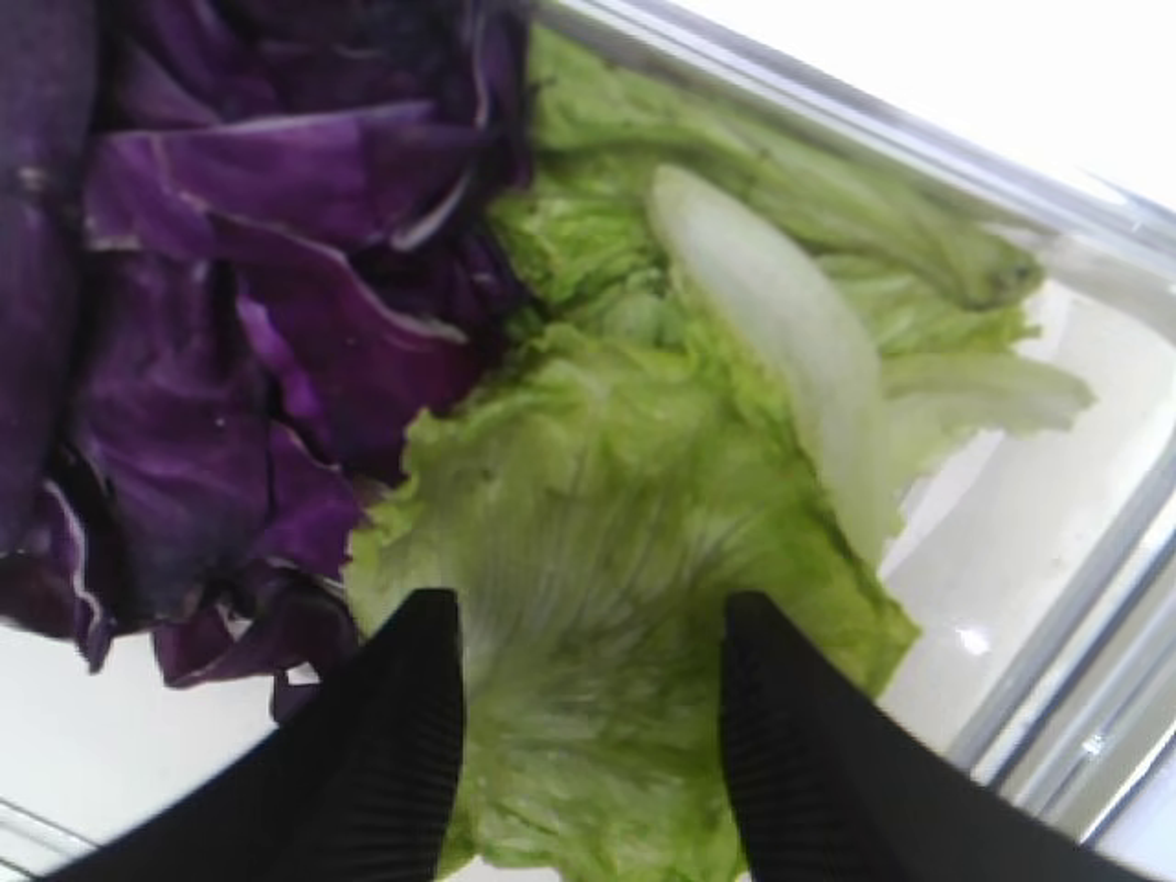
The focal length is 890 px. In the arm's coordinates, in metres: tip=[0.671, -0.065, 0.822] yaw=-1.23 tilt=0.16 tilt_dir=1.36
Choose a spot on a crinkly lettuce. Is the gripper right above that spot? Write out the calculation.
Crinkly lettuce: at (627, 497)
Where the gripper would land: (601, 619)
Offset right in the picture ≈ 0.003 m
Offset up in the picture ≈ 0.020 m
Picture right, in the arm's axes = (cos(yaw), sin(yaw)) = (cos(-1.23), sin(-1.23)) = (0.334, -0.942)
Picture up, in the arm's axes = (-sin(yaw), cos(yaw)) = (0.942, 0.334)
Move = offset right × picture right + offset up × picture up = 0.003 × (0.334, -0.942) + 0.020 × (0.942, 0.334) = (0.020, 0.004) m
New position = tip + move = (0.671, -0.065) + (0.020, 0.004) = (0.691, -0.061) m
Length of the move = √(0.020² + 0.004²) = 0.02040 m
Lined up (within 0.02 m)? 0.02040 ≥ 0.02, so no
